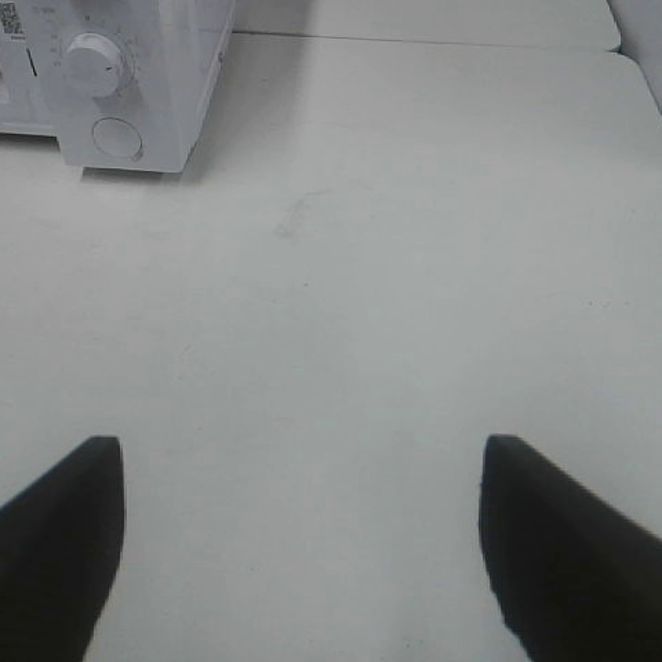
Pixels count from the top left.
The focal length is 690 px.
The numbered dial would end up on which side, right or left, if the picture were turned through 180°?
right
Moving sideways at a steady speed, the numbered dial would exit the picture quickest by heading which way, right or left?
left
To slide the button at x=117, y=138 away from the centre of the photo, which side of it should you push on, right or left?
right
